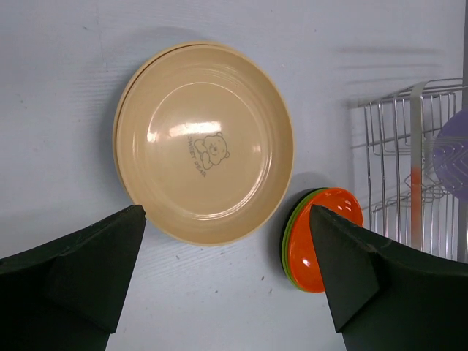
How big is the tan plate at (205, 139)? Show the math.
Actual size: about 20.0 cm
Edges: (204, 45), (204, 244)
Size in pixels = 244 - 45 = 199 px
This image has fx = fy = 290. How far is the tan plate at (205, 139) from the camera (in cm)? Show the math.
Depth = focal length * actual size / size in pixels = 290 * 20.0 / 199 = 29.1 cm
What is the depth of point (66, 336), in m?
0.083
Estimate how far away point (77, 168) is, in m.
0.266
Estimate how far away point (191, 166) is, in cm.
31.1
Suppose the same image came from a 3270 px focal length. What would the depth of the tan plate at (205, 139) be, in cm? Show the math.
Depth = focal length * actual size / size in pixels = 3270 * 20.0 / 199 = 328.6 cm
